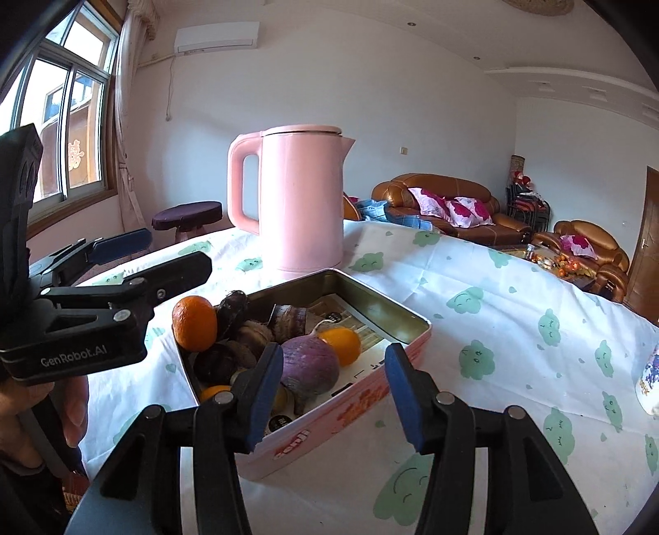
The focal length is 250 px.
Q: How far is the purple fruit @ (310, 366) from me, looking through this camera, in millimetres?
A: 171 mm
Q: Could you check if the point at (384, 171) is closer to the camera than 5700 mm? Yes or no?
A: yes
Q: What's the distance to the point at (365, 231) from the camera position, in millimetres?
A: 464 mm
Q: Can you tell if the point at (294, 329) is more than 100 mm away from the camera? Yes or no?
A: yes
